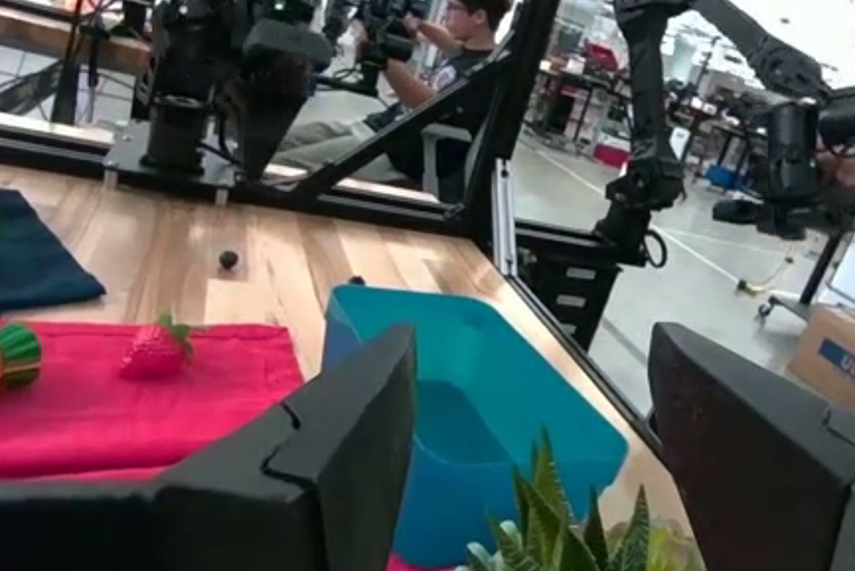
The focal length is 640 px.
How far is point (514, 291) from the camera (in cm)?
71.7
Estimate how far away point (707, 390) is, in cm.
8.5
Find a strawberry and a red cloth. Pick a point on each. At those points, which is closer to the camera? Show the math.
Strawberry: pixel (156, 356), depth ≈ 38.7 cm
Red cloth: pixel (91, 427), depth ≈ 33.0 cm
Compare the depths: 33.0 < 38.7
Closer to the camera: red cloth
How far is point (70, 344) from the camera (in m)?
0.395
